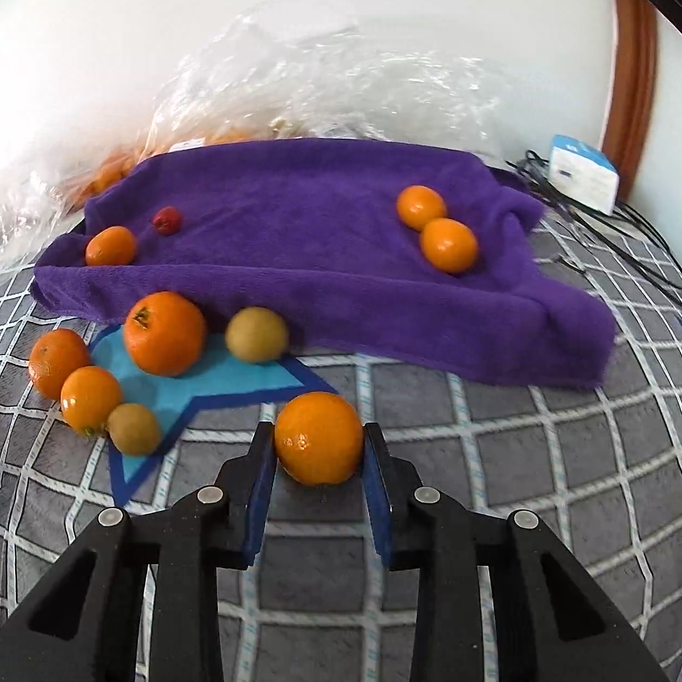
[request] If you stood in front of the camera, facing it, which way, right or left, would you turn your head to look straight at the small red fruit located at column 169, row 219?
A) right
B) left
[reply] A
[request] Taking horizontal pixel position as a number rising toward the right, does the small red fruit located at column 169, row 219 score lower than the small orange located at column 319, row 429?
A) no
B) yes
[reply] B
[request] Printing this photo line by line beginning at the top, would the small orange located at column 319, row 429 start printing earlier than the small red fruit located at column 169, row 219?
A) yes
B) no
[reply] B
